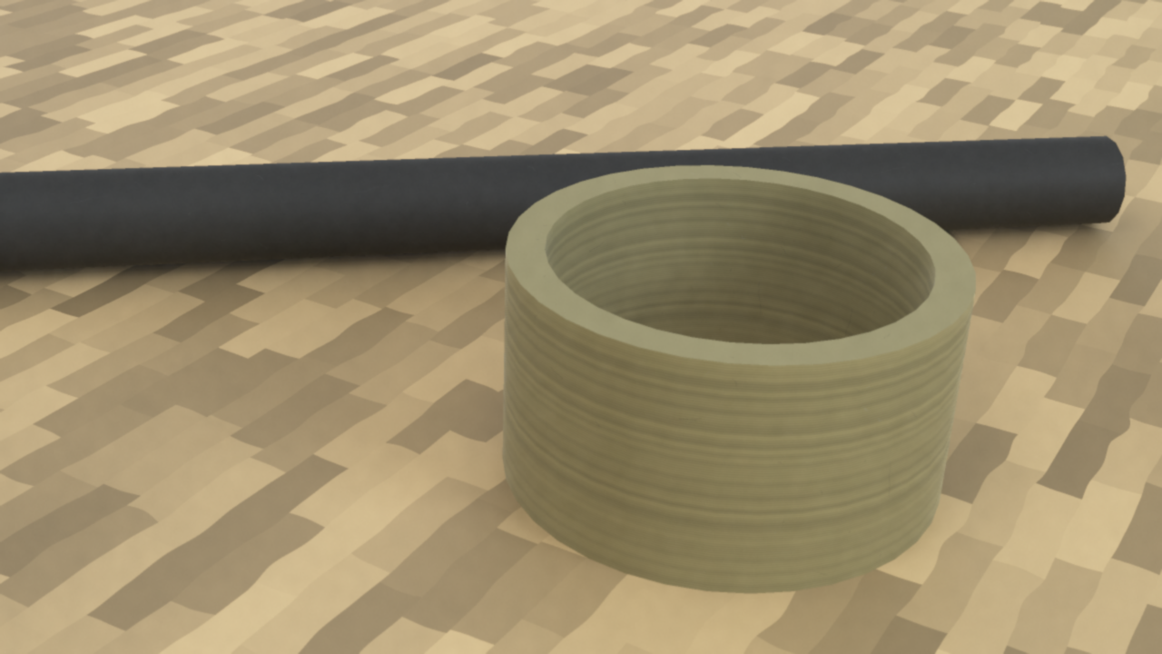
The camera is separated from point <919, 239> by 31.0 centimetres.
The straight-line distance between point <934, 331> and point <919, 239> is 4.1 centimetres.
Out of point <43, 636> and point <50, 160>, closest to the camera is point <43, 636>.
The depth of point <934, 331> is 27.4 centimetres.
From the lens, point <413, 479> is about 31.3 centimetres away.
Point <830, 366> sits 26.3 centimetres from the camera.
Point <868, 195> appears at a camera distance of 33.0 centimetres.
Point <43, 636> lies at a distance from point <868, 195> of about 18.6 centimetres.
